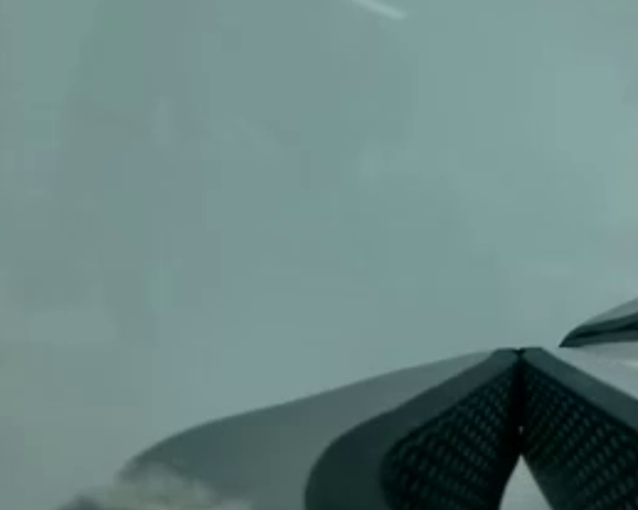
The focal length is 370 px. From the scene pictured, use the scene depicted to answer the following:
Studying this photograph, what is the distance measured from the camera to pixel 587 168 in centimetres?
17.5

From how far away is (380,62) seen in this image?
0.149 metres

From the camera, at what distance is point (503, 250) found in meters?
0.181

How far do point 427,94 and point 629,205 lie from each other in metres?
0.167

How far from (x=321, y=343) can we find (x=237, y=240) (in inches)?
2.35

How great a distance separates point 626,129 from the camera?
173mm

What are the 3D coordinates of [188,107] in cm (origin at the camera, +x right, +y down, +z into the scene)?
(-5.4, -5.4, 14.8)

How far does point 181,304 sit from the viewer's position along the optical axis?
171 millimetres

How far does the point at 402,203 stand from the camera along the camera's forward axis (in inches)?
6.67

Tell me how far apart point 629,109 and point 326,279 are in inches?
8.51

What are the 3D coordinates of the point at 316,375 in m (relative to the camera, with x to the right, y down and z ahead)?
(-0.003, 0.056, 0.188)

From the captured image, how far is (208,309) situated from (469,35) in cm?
17.0

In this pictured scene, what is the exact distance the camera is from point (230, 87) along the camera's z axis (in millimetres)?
147

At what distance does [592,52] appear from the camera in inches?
6.02

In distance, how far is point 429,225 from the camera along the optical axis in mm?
174

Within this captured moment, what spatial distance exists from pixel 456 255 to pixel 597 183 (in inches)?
4.11

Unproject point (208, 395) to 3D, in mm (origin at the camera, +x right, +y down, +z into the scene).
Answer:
(-52, 63, 184)

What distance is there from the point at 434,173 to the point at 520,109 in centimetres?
5.9
